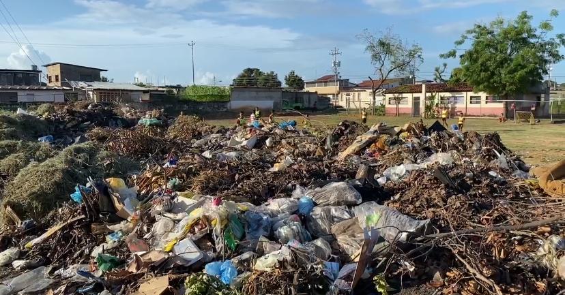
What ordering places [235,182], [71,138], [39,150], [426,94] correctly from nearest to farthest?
1. [235,182]
2. [39,150]
3. [71,138]
4. [426,94]

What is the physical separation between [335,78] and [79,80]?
28.4m

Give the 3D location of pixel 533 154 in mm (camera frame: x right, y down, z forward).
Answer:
(6202, 185, 11555)

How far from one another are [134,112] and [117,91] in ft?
51.2

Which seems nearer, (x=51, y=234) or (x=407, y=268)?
(x=407, y=268)

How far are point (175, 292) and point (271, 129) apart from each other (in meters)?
9.51

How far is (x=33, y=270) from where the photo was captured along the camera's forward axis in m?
4.77

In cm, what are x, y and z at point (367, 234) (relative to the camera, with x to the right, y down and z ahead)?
(72, 74, 395)

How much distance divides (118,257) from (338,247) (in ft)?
7.18

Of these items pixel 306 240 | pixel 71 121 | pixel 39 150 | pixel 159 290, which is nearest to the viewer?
pixel 159 290

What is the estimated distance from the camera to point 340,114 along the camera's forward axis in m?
36.6

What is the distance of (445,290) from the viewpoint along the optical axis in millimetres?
3758

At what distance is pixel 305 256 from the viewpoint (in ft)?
13.1

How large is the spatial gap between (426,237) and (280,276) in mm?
1518

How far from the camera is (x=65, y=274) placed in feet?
15.0

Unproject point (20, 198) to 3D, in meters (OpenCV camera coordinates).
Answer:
(-3.54, 0.69, 6.34)

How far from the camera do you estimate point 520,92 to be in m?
29.6

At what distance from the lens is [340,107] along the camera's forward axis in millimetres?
49969

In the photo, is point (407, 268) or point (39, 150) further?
point (39, 150)

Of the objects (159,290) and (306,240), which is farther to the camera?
(306,240)

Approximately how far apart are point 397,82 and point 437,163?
174 ft

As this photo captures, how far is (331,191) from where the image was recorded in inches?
221

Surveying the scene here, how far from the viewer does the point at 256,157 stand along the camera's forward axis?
29.7 ft
